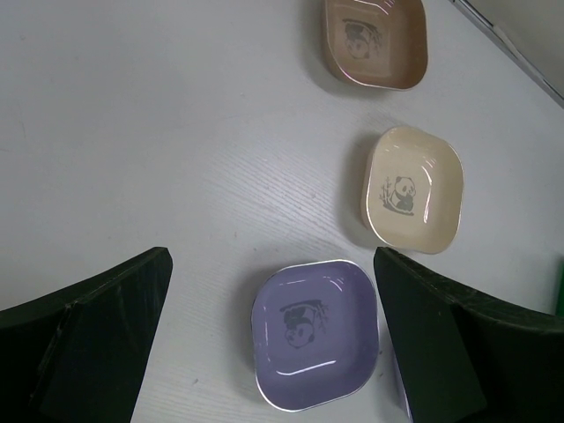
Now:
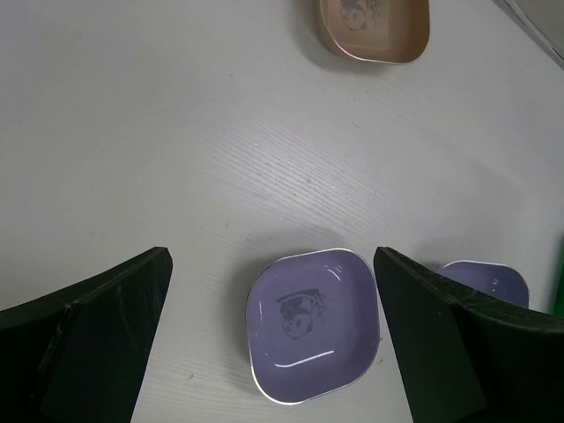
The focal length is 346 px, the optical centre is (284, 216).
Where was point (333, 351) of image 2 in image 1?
[334, 361]
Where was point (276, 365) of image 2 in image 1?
[279, 373]
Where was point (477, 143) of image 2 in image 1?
[473, 165]
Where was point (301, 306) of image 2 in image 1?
[304, 316]
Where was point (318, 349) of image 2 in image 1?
[320, 359]
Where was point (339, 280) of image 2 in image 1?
[341, 291]
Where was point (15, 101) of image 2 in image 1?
[47, 114]
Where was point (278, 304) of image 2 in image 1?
[282, 313]
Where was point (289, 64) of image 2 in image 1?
[297, 88]
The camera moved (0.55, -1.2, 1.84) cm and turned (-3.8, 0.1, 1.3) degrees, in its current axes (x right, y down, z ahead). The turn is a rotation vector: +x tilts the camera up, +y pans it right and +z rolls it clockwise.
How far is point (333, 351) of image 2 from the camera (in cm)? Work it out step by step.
Match in image 1: (334, 361)
Lens distortion: small
Corrected for the turn = (334, 361) rotated by (3.8, -0.1, -1.3) degrees = (335, 334)
Parallax in y = 334 - 351 = -17 px
Pixels from centre = 334 - 216 = 118 px
Depth = (focal length * move down - pixels from centre * move ahead) / parallax = (346 * (-1.2) - 118 * 1.84) / (-17) = (-415.2 - 217.12) / (-17) = -632.32 / (-17) = 37.2 cm
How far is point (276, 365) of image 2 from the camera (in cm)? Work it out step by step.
Match in image 1: (279, 373)
Lens distortion: small
Corrected for the turn = (279, 373) rotated by (3.8, -0.1, -1.3) degrees = (282, 346)
Parallax in y = 346 - 365 = -19 px
Pixels from centre = 346 - 216 = 130 px
Depth = (focal length * move down - pixels from centre * move ahead) / parallax = (346 * (-1.2) - 130 * 1.84) / (-19) = (-415.2 - 239.2) / (-19) = -654.4 / (-19) = 34.4 cm
